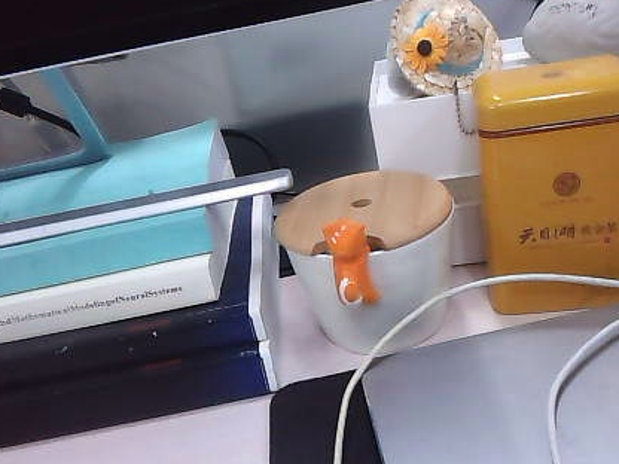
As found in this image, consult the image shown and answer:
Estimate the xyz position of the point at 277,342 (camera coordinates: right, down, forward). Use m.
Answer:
(-0.020, 0.069, 0.422)

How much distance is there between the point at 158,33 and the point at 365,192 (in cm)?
15.5

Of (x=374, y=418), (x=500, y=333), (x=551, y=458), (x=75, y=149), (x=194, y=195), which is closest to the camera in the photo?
(x=551, y=458)

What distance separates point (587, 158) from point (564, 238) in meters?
0.049

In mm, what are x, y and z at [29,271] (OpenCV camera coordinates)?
(-158, 23, 393)

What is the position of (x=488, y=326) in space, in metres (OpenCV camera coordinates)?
(0.109, 0.058, 0.406)

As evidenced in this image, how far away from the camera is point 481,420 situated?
0.303 metres

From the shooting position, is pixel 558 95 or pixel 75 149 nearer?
pixel 558 95

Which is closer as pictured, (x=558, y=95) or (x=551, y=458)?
(x=551, y=458)

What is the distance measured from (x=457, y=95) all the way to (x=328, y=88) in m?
0.201

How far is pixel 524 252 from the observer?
388mm

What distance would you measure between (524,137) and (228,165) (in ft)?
0.868

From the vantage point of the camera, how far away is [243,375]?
1.261ft

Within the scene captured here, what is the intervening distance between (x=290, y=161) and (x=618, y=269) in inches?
12.71

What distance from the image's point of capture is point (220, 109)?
604mm

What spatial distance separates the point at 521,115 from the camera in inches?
13.91

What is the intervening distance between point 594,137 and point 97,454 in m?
0.318

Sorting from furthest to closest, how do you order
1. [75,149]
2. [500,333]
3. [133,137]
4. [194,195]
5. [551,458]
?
1. [133,137]
2. [75,149]
3. [194,195]
4. [500,333]
5. [551,458]

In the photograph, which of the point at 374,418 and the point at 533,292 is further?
the point at 533,292

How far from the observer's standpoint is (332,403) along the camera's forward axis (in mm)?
366

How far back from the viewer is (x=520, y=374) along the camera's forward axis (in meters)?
0.325

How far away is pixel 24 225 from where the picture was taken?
0.404 metres

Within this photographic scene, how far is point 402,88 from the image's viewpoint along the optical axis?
441mm
